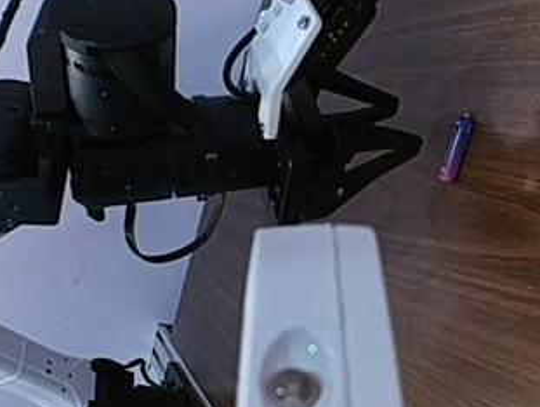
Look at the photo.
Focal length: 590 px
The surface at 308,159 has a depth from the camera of 31.4 cm.
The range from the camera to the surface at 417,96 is 41.7 cm.
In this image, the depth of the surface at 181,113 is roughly 29.6 cm.
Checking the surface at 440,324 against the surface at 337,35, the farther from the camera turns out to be the surface at 440,324.
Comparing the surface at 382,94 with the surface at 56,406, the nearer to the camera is the surface at 382,94.
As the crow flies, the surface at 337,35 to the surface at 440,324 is 18.0 cm.
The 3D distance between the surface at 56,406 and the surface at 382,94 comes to 46.0 cm.
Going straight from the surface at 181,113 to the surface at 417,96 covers 19.8 cm.
